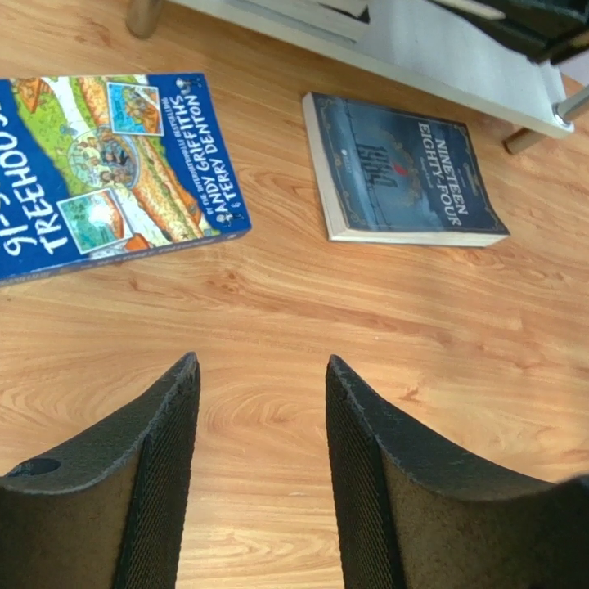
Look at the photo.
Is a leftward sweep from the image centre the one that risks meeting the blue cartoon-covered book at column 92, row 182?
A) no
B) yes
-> B)
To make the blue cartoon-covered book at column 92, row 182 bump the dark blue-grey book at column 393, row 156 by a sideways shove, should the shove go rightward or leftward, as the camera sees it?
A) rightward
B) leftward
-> A)
